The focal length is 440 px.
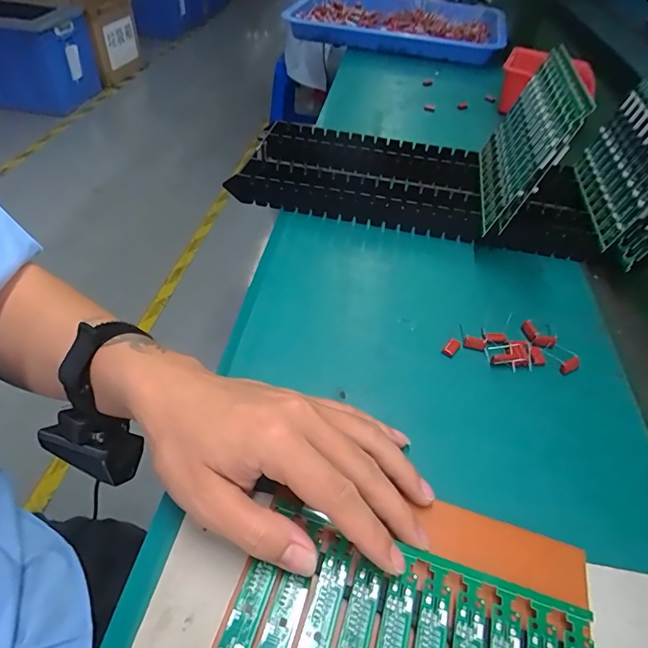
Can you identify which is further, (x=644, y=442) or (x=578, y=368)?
(x=578, y=368)

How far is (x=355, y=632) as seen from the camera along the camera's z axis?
205 millimetres

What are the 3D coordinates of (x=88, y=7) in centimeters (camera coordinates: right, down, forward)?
(-111.8, -150.2, 209.6)

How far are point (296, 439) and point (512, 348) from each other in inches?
7.90

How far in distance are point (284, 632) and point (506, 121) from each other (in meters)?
0.494

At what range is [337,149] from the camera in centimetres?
50.0

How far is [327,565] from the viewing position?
22.4 centimetres

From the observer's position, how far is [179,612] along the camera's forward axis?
0.214m

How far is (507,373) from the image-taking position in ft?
1.091

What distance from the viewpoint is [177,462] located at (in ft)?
0.746

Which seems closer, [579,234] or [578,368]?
[578,368]

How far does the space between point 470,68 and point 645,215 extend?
54.4cm

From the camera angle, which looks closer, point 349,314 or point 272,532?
point 272,532

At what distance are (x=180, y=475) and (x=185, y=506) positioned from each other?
15 mm

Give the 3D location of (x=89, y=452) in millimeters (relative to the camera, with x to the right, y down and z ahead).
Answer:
(-152, 83, 286)

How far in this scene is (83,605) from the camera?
37.2 cm

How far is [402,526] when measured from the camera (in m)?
0.230

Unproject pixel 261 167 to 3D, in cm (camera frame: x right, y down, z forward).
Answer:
(-6.5, -16.3, 46.0)

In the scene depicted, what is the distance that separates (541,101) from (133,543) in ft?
1.955

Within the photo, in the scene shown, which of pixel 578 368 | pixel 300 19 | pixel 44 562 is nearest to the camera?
pixel 578 368

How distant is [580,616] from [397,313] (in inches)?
8.63

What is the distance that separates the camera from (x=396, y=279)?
39.3cm

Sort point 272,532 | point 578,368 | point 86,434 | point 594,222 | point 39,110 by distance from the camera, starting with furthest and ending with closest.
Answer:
point 39,110 → point 594,222 → point 578,368 → point 86,434 → point 272,532
